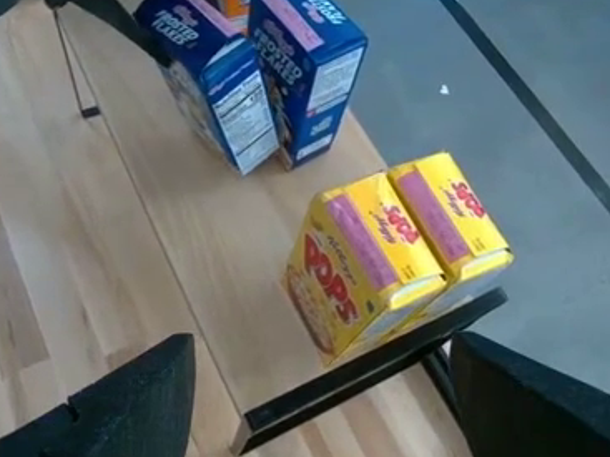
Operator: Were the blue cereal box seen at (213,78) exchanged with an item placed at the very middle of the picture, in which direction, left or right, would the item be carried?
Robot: left
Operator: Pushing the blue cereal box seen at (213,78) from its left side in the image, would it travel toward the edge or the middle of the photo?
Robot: the middle
